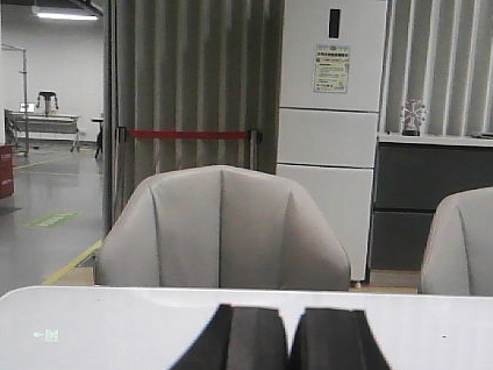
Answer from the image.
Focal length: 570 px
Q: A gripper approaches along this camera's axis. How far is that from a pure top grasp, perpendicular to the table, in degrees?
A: around 83°
